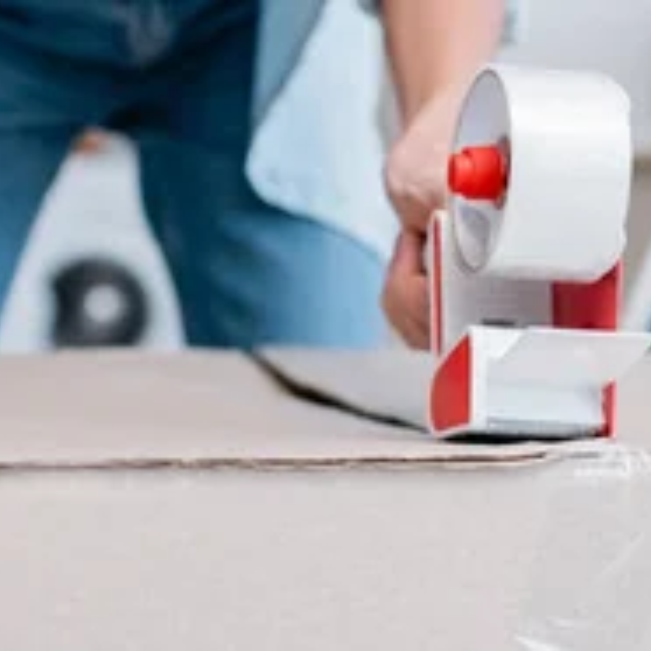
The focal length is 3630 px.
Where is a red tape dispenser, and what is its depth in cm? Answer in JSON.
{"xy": [533, 260], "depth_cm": 173.4}
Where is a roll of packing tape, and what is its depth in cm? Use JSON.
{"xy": [540, 173], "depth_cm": 171.3}
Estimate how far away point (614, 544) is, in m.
1.67
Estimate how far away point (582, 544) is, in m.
1.67
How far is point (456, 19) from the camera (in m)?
2.38
